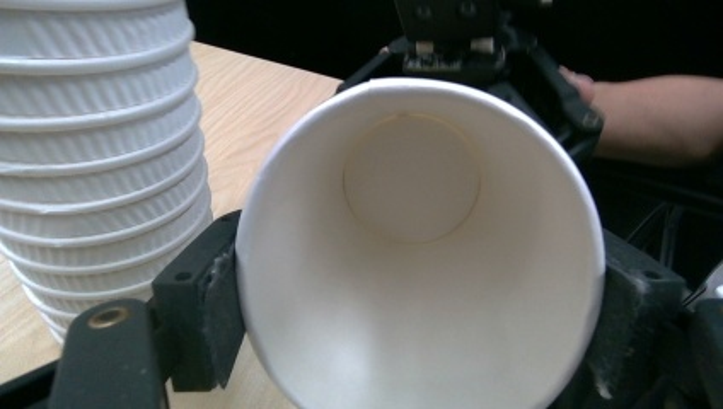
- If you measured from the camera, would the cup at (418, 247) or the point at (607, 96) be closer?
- The cup at (418, 247).
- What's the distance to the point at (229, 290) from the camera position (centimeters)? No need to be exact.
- Roughly 8 centimeters.
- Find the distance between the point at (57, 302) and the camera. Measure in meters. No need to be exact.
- Roughly 0.14 meters.
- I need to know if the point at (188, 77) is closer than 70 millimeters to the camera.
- No.
